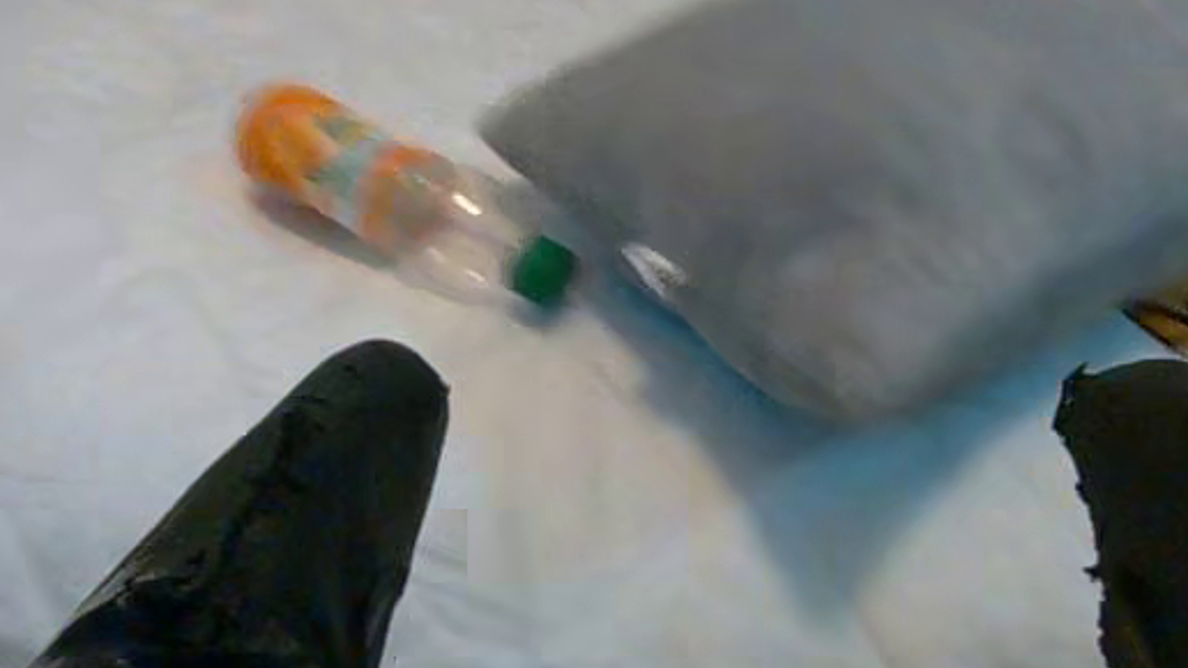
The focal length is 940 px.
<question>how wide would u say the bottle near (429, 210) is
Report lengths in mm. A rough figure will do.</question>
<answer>roughly 51 mm</answer>
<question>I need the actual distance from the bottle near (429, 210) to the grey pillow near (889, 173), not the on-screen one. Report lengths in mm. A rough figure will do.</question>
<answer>roughly 222 mm</answer>
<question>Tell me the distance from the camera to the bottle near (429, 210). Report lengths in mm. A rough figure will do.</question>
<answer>roughly 430 mm</answer>
